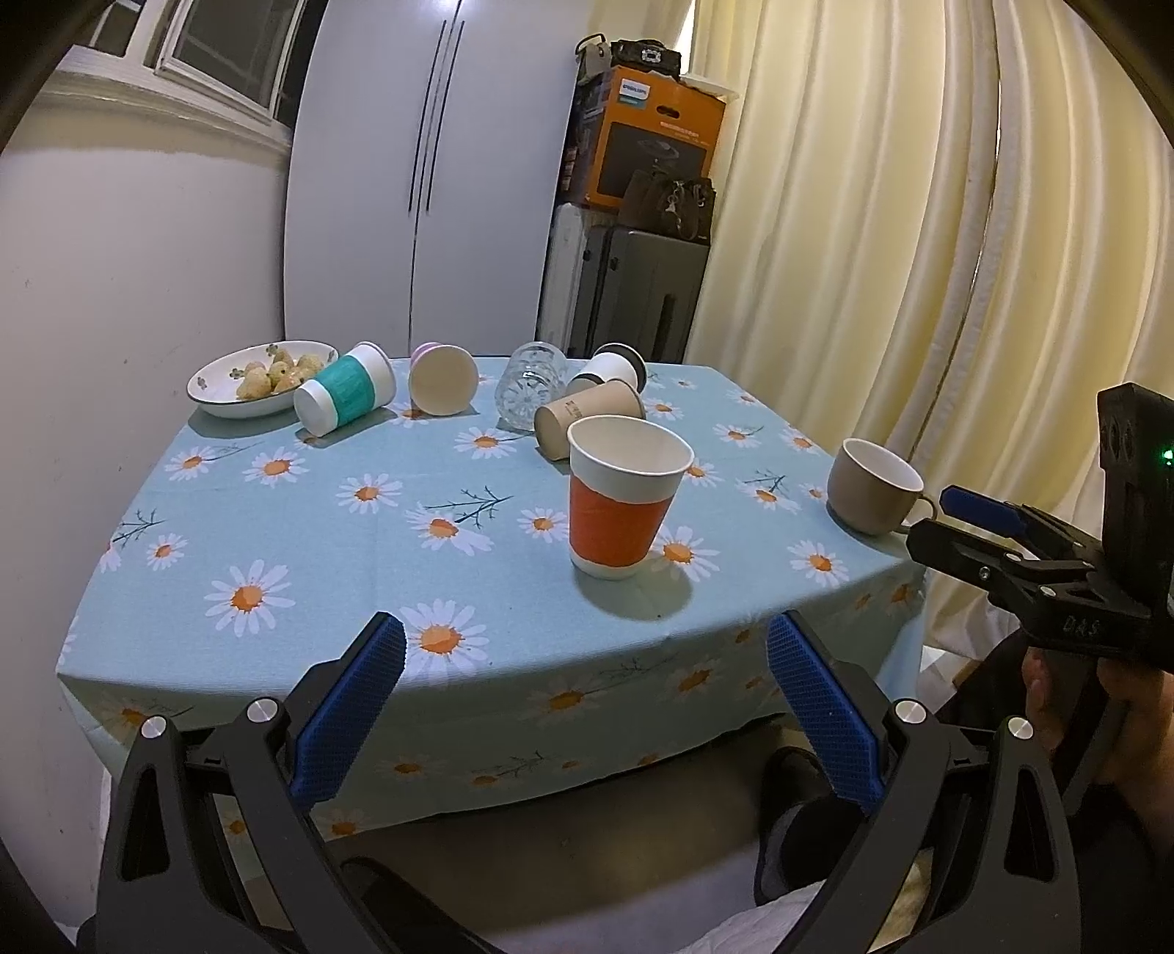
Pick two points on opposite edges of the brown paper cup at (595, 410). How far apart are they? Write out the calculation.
True span: about 10.3 cm
Opposite edges: (537, 441), (634, 390)
Span in the image = sqrt((634 - 537)^2 + (441 - 390)^2) = 110 px
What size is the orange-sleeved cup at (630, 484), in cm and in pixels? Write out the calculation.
True span: about 10.5 cm
Opposite edges: (629, 417), (633, 573)
Span in the image = sqrt((633 - 629)^2 + (573 - 417)^2) = 156 px
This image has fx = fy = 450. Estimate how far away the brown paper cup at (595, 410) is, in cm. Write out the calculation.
Depth = focal length * true span / span in the image = 450 * 10.3 / 110 = 42.1 cm
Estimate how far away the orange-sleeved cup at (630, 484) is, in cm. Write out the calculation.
Depth = focal length * true span / span in the image = 450 * 10.5 / 156 = 30.3 cm
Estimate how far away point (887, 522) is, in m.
0.379
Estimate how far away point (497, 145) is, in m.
1.256
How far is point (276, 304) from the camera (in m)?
1.272
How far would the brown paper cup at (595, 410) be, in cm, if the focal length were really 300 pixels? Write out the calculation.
Depth = focal length * true span / span in the image = 300 * 10.3 / 110 = 28.1 cm
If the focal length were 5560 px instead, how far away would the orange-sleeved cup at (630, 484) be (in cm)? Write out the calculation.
Depth = focal length * true span / span in the image = 5560 * 10.5 / 156 = 374.2 cm
